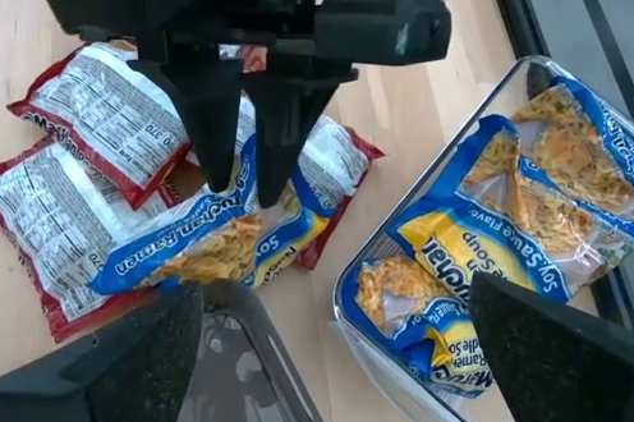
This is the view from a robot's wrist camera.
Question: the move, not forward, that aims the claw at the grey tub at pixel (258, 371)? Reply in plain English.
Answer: I'd say 1.5 in to the left and 5.5 in down.

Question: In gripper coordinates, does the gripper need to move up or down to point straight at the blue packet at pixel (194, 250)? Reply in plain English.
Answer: In the end effector's frame, the vertical direction toward the blue packet at pixel (194, 250) is down.

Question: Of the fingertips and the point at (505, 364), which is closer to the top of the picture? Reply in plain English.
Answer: The fingertips are closer to the top edge than the point at (505, 364).

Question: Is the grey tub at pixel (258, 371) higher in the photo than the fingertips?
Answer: No.

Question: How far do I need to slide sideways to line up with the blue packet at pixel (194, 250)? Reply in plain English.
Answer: 2.7 in to the left to line up with the blue packet at pixel (194, 250).

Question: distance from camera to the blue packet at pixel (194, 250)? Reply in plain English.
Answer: 9.4 in.

